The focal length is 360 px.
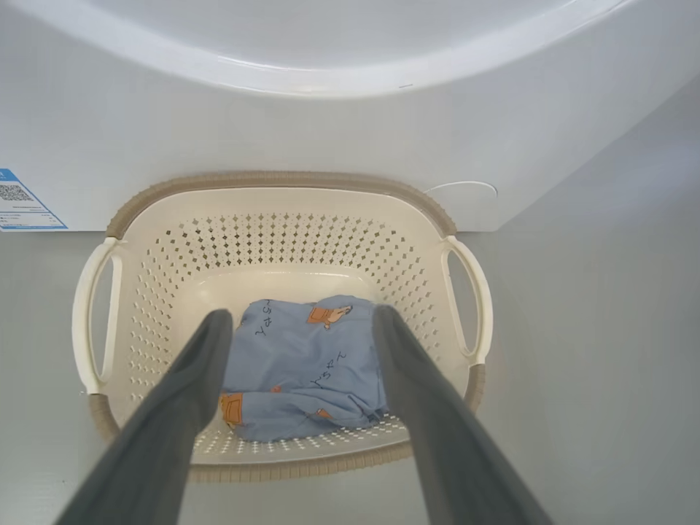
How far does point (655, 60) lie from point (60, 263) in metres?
0.559

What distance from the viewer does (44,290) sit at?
13.75 inches

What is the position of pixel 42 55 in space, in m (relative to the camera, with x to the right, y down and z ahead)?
(-0.169, -0.115, 0.172)

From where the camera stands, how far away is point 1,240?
34.9 cm

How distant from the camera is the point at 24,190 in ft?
0.876

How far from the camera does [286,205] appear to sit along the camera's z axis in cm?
33.6

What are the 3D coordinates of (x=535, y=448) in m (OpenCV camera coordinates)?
(0.208, 0.209, 0.425)

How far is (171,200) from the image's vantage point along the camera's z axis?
0.925 feet

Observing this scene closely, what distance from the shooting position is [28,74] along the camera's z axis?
0.179 m

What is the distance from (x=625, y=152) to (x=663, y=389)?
40.6 cm

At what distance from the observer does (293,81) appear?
234 mm

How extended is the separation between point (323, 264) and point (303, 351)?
11.8cm

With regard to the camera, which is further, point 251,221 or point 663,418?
point 663,418

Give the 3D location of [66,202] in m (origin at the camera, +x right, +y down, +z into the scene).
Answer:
(-0.254, -0.054, 0.292)

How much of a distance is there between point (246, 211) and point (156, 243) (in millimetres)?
85

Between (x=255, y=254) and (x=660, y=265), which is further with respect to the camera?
(x=660, y=265)

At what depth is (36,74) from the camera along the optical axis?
18.1 centimetres

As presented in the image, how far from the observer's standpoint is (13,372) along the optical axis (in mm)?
317

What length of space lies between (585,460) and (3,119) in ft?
2.080

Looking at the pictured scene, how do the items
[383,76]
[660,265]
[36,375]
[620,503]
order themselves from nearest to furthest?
[383,76] → [36,375] → [620,503] → [660,265]

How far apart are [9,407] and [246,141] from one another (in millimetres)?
344

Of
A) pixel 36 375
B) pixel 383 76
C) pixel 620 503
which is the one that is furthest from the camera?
pixel 620 503

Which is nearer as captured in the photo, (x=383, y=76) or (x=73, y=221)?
(x=383, y=76)
